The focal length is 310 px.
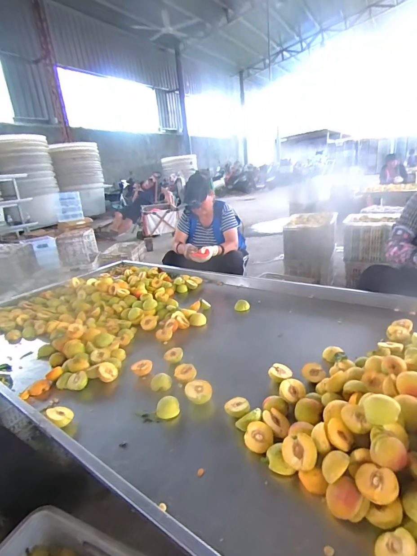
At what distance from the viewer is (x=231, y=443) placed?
71.9 centimetres

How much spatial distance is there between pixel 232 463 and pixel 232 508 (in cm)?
9.2

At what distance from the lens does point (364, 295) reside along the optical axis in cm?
135.1

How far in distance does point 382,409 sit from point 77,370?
86.7 centimetres

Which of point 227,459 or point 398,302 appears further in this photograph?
point 398,302

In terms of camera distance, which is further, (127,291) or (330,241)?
(330,241)

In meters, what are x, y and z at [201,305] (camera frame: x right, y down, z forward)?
(-0.030, 0.125, 1.443)

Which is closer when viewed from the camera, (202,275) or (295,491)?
(295,491)

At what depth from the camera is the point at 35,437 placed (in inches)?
43.34

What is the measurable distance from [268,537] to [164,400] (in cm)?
39.6

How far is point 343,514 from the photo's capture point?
0.52 metres

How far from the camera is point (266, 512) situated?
0.57m

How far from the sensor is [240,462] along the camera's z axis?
2.184 feet

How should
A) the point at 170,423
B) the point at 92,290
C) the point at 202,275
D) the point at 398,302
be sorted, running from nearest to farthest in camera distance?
the point at 170,423, the point at 398,302, the point at 92,290, the point at 202,275

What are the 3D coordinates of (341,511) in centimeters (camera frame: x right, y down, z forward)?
(22.3, 39.2, 52.5)

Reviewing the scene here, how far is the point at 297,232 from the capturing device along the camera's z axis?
99.04 inches

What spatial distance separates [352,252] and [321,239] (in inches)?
9.80

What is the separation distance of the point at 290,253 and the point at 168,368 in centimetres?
184.7

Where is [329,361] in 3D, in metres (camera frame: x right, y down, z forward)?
(0.361, 0.250, 0.933)

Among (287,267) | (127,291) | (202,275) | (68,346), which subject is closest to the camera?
(68,346)

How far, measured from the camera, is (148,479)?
654 mm

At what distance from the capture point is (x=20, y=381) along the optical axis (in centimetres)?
104.6

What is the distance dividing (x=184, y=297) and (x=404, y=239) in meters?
1.09
